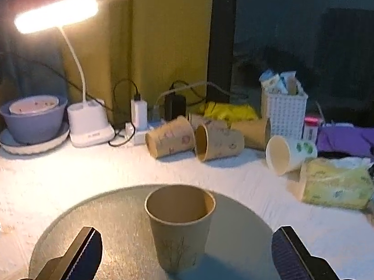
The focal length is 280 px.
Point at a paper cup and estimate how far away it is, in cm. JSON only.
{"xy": [179, 228], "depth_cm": 25.6}
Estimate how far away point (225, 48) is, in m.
0.67
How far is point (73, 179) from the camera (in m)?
0.47
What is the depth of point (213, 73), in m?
0.70
